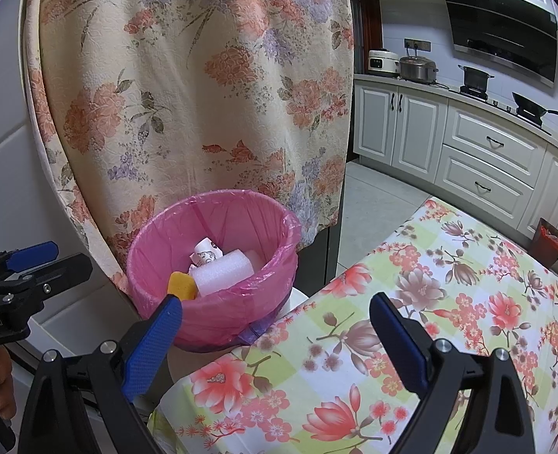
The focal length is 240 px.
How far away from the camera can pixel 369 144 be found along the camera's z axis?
1801mm

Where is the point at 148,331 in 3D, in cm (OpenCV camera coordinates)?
(-4.8, 3.8, 7.3)

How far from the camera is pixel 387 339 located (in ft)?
0.275

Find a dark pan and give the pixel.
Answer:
(535, 110)

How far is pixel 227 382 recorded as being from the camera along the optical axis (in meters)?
0.224

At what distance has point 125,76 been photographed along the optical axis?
24.3 cm

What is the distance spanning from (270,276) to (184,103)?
0.996ft

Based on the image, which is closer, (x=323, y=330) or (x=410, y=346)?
(x=410, y=346)

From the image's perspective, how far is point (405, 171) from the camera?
165.7cm

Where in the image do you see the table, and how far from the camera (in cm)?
(465, 299), 26.2 cm

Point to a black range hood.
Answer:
(502, 25)

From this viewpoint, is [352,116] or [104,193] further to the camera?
[352,116]

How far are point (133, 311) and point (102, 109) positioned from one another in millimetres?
365

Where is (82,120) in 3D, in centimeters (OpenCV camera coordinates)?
(-26.0, -14.3, 21.6)

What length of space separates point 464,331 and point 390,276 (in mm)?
142

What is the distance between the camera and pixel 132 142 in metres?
0.295

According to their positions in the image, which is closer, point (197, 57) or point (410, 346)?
point (410, 346)

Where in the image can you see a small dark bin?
(550, 243)

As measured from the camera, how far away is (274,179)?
46.0cm

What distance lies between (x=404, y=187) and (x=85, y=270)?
192.4cm

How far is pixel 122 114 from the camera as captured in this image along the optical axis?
10.25 inches
